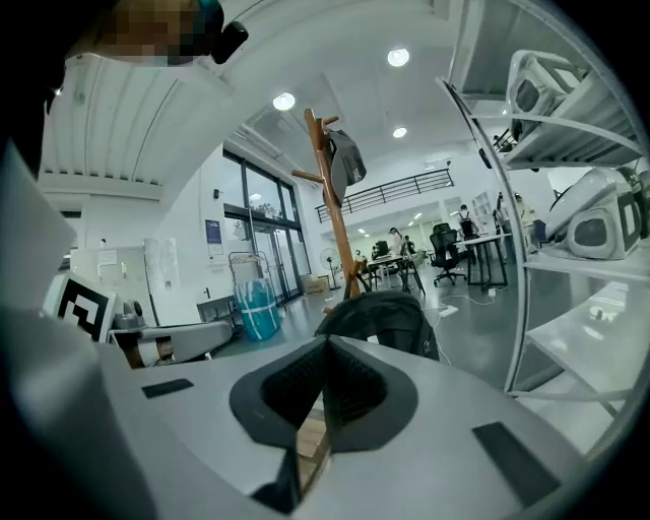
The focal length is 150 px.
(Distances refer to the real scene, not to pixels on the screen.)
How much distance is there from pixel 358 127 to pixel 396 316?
5.506 m

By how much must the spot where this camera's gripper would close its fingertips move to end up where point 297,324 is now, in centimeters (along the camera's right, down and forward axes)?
(-52.4, 108.2, 248.1)

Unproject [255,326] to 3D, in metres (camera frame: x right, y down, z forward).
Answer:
(-1.066, 0.982, 2.069)

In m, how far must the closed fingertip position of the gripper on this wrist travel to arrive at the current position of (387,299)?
0.263

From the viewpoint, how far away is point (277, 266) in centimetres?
427.8

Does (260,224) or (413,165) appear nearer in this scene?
(260,224)

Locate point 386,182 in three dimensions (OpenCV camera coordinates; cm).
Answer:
(226.0, -298.4, 527.7)

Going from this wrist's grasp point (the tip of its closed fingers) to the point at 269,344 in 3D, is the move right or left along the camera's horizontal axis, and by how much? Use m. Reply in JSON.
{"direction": "left", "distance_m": 0.806}

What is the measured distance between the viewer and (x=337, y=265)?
5.660 meters

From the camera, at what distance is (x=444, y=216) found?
4.462m

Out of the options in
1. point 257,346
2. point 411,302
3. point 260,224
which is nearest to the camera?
point 411,302

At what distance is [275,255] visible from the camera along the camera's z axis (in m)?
4.307

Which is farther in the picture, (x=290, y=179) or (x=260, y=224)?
(x=290, y=179)

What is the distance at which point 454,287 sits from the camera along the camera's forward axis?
2.173 m

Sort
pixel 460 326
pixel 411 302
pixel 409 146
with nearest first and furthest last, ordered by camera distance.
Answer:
pixel 411 302
pixel 460 326
pixel 409 146

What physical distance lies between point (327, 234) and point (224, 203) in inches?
163.62

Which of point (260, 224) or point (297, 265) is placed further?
point (297, 265)

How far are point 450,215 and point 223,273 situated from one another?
663.8cm

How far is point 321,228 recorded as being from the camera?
21.122ft

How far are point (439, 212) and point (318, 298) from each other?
514.5cm

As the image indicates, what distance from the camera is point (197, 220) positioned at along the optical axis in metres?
2.175

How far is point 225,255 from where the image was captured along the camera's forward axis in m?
2.633

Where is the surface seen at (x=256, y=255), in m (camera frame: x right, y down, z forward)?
(-1.713, -0.126, 3.539)

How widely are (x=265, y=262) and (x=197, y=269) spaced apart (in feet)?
6.005

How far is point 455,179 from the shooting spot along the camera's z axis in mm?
4118

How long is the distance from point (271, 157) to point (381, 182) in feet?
13.121

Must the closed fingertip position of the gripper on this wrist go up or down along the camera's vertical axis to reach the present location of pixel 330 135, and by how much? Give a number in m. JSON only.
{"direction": "up", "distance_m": 0.408}
